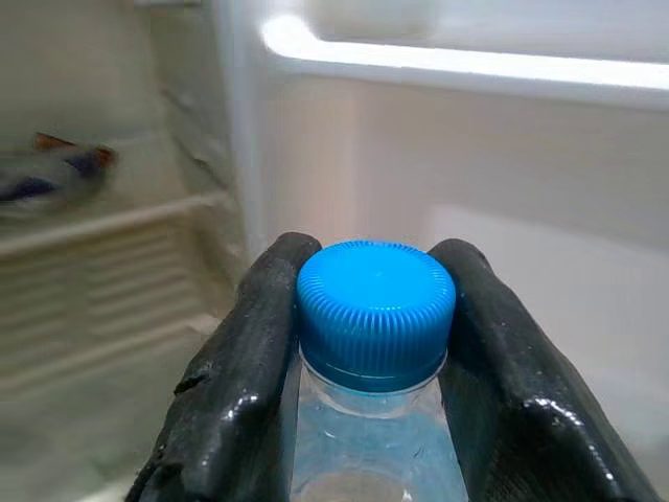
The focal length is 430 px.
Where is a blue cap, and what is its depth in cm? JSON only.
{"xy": [374, 300], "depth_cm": 7.2}
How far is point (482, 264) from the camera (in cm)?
8.4
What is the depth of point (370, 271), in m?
0.081
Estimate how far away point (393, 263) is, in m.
0.083
